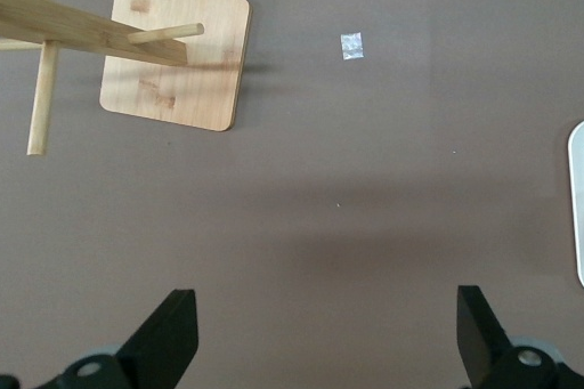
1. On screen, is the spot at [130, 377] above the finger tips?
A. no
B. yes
A
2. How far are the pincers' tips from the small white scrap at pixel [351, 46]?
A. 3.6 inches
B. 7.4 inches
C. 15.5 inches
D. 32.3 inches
C
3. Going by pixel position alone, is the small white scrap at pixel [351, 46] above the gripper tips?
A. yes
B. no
A
